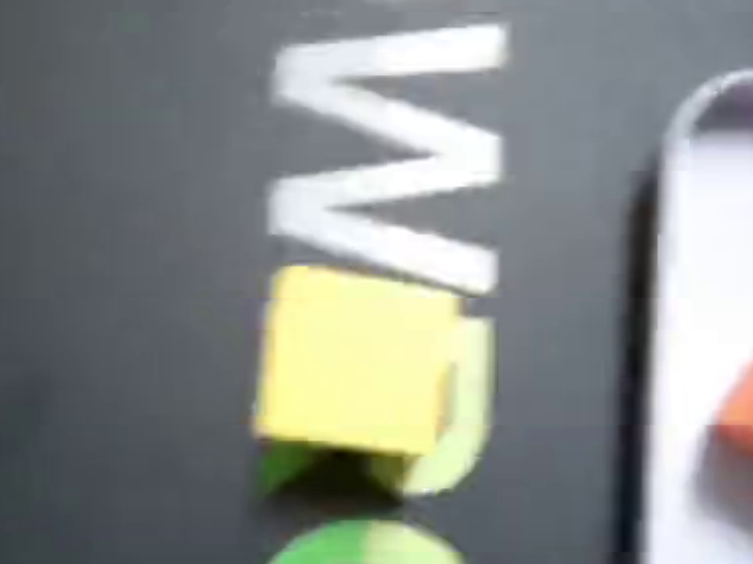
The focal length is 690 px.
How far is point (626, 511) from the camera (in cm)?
14.2
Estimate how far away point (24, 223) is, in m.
0.123
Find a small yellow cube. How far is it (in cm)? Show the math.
Position in the image: (358, 346)
Edges: (343, 447), (368, 276)
Size in pixels = sqrt((368 - 343)^2 + (447 - 276)^2) = 173 px
True size ≈ 2.7 cm
Distance = focal length * true size / size in pixels = 690 * 2.7 / 173 = 10.8 cm
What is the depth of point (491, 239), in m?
0.137
